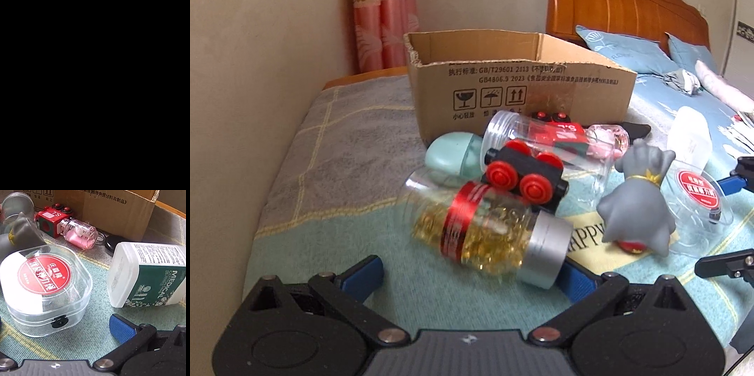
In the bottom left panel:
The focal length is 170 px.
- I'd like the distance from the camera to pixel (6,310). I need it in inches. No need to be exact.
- 6 in
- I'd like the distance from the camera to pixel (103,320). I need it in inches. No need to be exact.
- 7 in
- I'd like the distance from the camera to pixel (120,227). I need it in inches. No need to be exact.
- 10 in
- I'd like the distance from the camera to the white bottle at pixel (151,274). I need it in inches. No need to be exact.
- 5 in
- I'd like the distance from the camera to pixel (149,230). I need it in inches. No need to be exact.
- 12 in
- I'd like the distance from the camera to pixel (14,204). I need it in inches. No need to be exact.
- 8 in
